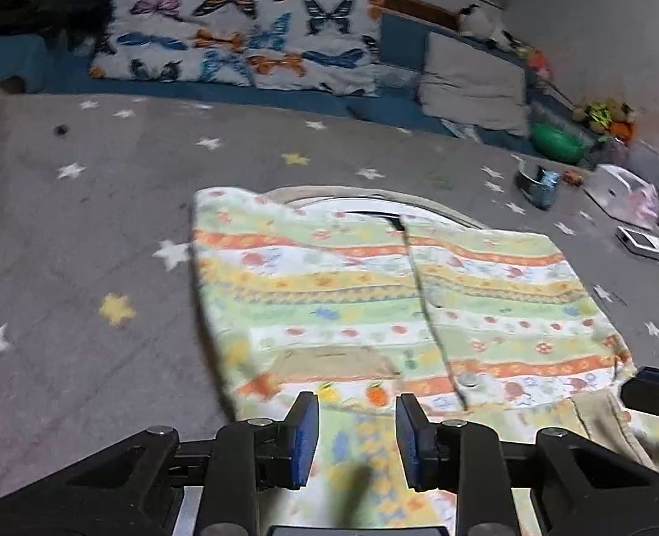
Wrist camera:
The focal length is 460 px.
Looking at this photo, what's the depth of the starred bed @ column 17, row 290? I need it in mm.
223 millimeters
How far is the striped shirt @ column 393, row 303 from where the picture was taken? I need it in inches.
12.0 inches
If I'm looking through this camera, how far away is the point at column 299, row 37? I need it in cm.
169.8 centimeters
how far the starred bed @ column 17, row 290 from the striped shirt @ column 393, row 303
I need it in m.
0.240 meters
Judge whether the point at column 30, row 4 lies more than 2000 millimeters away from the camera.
no
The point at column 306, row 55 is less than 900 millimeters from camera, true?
no
